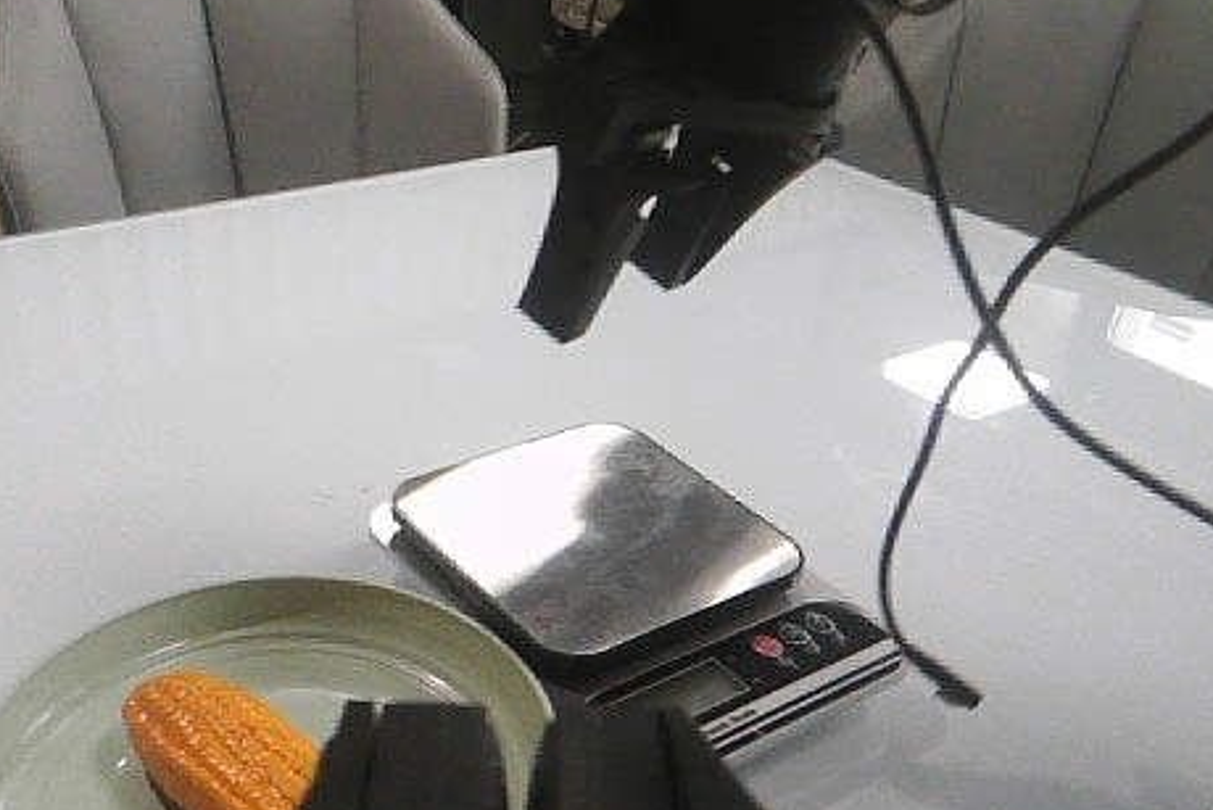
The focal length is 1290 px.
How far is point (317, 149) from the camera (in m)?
1.262
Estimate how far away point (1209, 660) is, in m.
0.555
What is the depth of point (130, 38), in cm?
115.6
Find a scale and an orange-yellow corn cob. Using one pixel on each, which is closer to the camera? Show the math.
Scale: at (636, 587), depth ≈ 51.4 cm
Orange-yellow corn cob: at (225, 758), depth ≈ 41.2 cm
Depths: 41.2 < 51.4
Answer: orange-yellow corn cob
